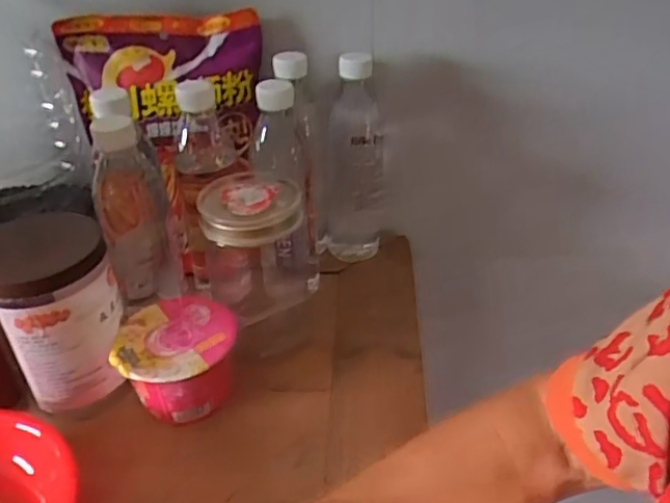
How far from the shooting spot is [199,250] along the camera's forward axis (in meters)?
0.65

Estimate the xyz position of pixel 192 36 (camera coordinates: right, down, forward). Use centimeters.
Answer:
(-14.0, -21.1, 60.5)

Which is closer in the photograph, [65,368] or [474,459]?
[474,459]

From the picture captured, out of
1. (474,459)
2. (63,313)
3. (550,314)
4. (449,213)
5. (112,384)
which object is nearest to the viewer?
(474,459)

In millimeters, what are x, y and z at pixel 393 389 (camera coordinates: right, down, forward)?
(52, 123, 546)

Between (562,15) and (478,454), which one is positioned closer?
(478,454)

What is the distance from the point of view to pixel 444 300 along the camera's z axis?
817 mm

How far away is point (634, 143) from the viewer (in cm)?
76.0

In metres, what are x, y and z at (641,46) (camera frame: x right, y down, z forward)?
(0.346, -0.231, 0.687)

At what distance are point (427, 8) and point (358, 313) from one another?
359mm

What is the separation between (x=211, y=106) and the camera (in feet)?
1.77

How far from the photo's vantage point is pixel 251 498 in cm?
45.9

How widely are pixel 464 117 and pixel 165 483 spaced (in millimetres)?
488

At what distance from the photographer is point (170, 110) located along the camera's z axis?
0.59 meters

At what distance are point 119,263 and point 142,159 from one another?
115mm

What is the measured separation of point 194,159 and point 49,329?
8.27 inches

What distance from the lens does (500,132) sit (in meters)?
0.73

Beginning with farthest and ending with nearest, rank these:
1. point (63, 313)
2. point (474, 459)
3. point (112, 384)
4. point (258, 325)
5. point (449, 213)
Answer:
point (449, 213)
point (258, 325)
point (112, 384)
point (63, 313)
point (474, 459)

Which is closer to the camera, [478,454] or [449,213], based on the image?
[478,454]

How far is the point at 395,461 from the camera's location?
1.211 feet

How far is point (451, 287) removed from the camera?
80.7 cm

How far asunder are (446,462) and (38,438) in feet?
1.02

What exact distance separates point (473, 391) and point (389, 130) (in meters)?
0.43
